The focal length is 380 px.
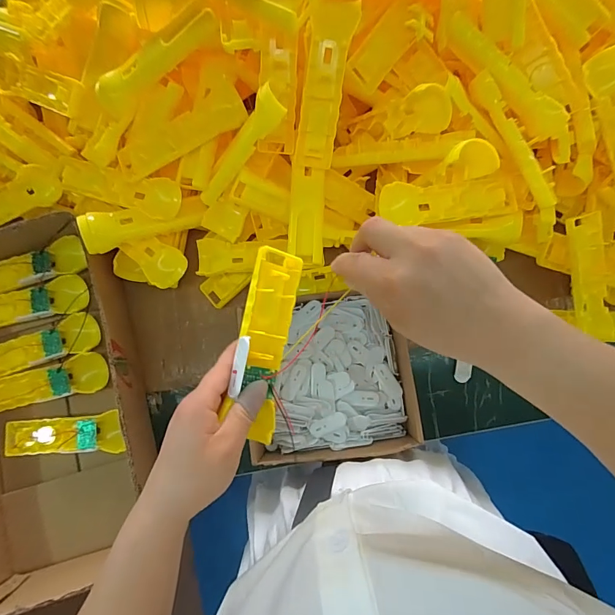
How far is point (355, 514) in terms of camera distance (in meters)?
0.284

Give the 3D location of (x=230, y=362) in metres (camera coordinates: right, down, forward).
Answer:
(-0.062, 0.045, 0.312)

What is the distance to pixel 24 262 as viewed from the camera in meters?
0.524

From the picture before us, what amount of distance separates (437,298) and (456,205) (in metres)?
0.249

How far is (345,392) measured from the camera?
0.486m

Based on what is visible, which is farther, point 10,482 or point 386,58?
point 10,482

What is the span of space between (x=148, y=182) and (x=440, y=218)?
35.6cm

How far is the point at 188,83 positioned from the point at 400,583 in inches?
21.73

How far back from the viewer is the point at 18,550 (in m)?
0.484

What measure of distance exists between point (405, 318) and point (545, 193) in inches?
11.94

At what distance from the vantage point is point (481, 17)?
42.4 centimetres

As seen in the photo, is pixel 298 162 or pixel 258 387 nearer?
pixel 258 387

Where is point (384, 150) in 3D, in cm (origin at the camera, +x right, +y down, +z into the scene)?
(9.2, -18.7, 45.6)

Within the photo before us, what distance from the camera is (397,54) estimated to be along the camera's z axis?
0.443m

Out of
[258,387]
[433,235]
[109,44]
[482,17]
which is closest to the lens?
[433,235]

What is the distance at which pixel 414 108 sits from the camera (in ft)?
1.420

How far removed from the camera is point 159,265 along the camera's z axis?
1.632 feet

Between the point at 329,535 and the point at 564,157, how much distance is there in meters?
0.453

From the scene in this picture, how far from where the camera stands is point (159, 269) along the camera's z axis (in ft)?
1.622

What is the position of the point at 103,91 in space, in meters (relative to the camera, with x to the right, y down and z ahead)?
(-0.240, -0.254, 0.454)

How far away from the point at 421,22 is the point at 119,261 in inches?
17.57

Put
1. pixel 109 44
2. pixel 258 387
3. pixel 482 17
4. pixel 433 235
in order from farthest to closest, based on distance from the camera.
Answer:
1. pixel 109 44
2. pixel 482 17
3. pixel 258 387
4. pixel 433 235
